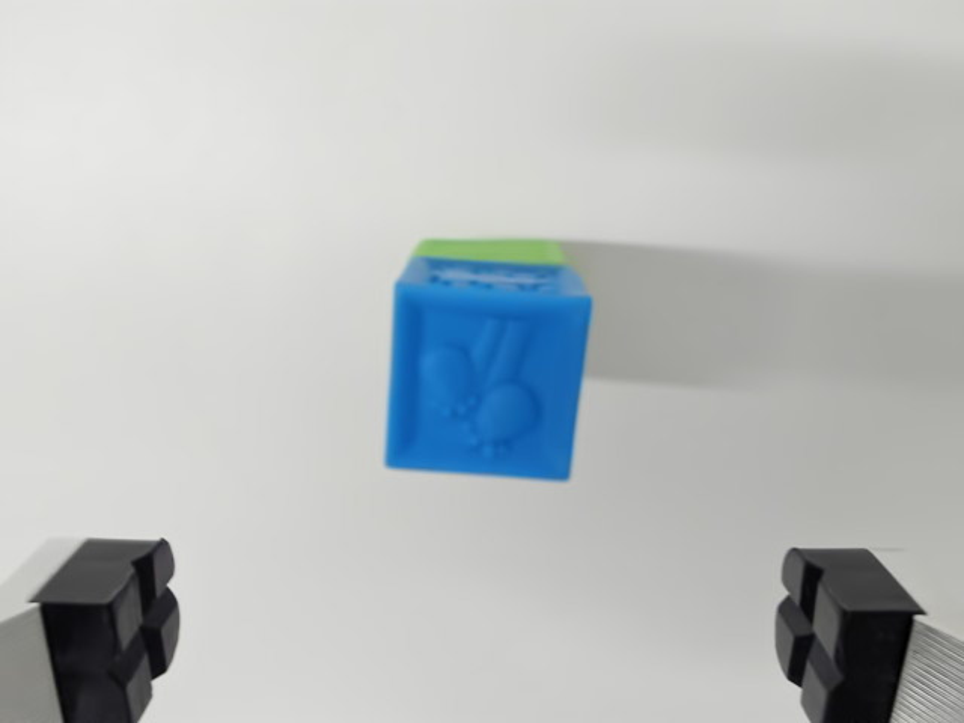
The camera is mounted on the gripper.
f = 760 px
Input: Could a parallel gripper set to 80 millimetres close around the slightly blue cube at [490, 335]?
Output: yes
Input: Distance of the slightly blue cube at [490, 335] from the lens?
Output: 20.7 centimetres
